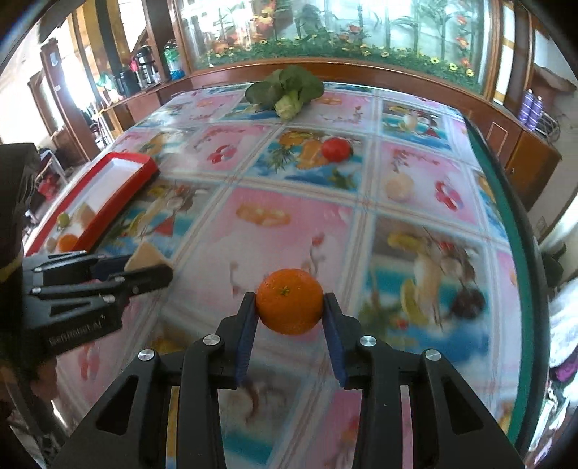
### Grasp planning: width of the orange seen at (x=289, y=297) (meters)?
About 0.034 m, judging by the image.

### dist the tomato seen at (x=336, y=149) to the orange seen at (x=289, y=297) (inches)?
approx 7.1 in

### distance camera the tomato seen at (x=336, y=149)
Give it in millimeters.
Roughly 223 mm.

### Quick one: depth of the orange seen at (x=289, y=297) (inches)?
The orange seen at (x=289, y=297) sits about 4.1 in away.

